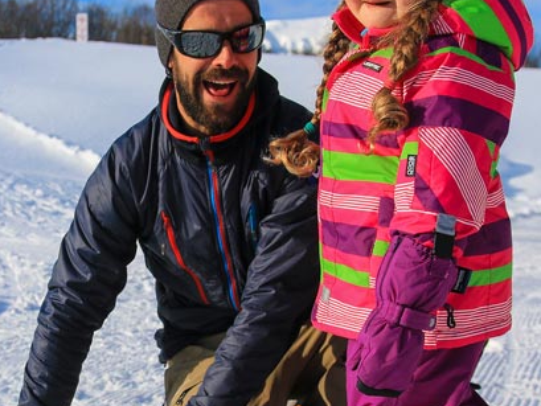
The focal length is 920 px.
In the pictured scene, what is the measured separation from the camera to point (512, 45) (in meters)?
2.10

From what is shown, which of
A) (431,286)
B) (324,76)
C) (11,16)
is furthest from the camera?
(11,16)

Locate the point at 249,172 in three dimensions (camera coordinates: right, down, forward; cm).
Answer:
(-6, -8, 258)

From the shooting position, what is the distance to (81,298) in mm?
2506

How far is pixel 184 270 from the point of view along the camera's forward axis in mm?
2687

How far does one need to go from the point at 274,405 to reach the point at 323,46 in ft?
3.19

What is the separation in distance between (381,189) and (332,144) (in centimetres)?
19

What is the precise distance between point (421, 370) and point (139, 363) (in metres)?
2.47

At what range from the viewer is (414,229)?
186 centimetres

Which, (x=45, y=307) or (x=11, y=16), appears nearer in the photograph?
(x=45, y=307)

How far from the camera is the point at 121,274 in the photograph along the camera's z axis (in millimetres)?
2614

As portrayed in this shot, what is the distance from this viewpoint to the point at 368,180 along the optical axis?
213 cm

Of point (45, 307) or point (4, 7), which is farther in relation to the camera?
point (4, 7)

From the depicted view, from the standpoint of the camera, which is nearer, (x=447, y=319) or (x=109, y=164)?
(x=447, y=319)

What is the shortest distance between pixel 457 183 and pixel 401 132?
0.19m

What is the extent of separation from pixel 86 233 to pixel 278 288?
1.87ft

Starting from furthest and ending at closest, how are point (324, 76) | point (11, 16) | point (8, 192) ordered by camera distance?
point (11, 16) → point (8, 192) → point (324, 76)

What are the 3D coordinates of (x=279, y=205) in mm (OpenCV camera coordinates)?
(22, 9, 2522)

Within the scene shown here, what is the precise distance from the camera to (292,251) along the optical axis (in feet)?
8.15

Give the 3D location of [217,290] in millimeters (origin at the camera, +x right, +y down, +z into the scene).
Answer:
(-156, 257, 2710)

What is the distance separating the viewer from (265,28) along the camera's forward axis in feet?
8.74

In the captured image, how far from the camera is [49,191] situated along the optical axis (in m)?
9.71

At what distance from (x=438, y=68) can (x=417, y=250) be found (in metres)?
0.40
